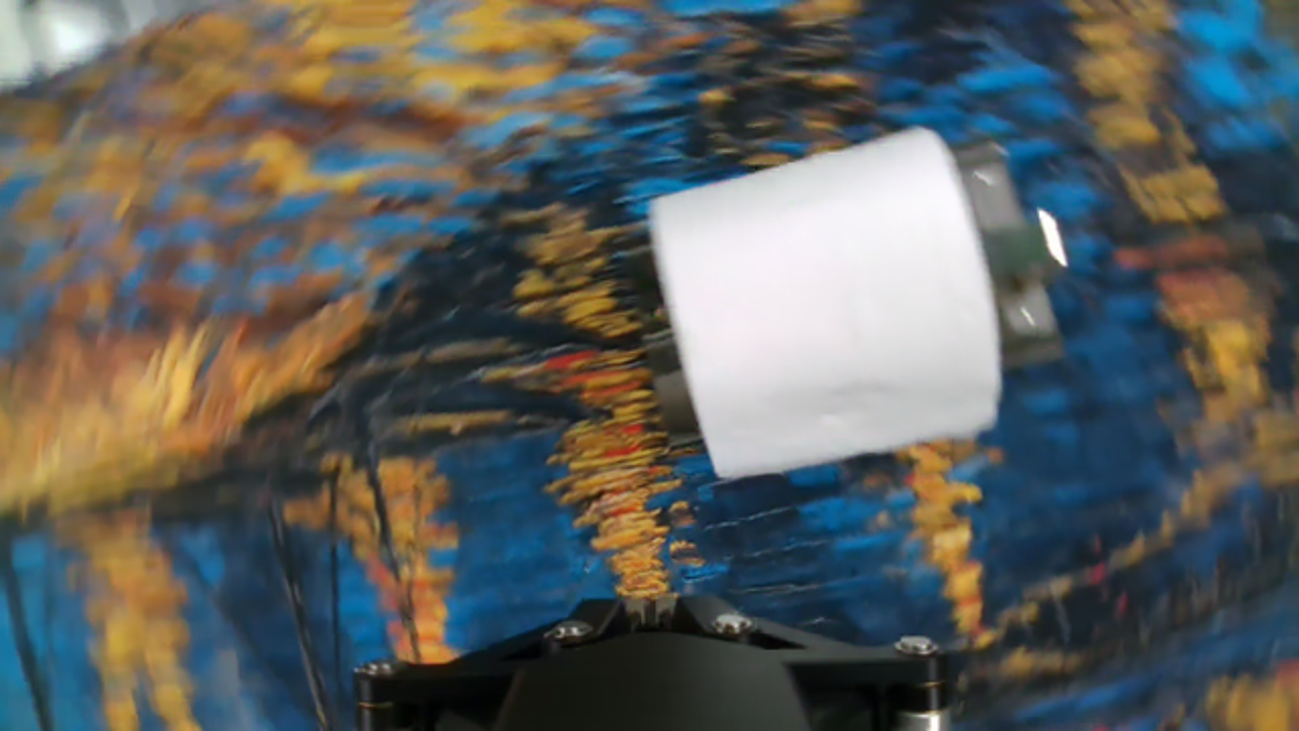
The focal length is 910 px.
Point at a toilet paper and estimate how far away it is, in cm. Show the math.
Pixel: (827, 283)
Edges: (679, 351), (988, 269)
Apparent size = sqrt((988 - 679)**2 + (351 - 269)**2) = 320 px
True size ~ 10.8 cm
Depth = focal length * true size / apparent size = 910 * 10.8 / 320 = 30.7 cm
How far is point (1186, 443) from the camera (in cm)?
41.5
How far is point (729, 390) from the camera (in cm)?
32.8
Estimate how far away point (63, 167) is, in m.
0.465
